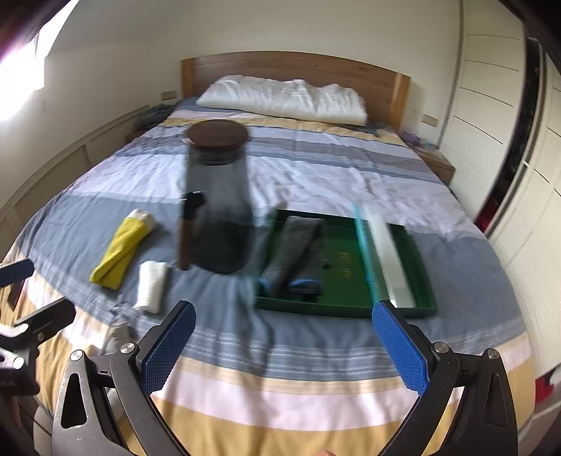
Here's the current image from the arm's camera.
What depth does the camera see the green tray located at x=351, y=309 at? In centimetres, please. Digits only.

31.7

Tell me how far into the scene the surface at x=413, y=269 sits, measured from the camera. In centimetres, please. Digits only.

41.3

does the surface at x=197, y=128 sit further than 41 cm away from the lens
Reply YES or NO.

NO.

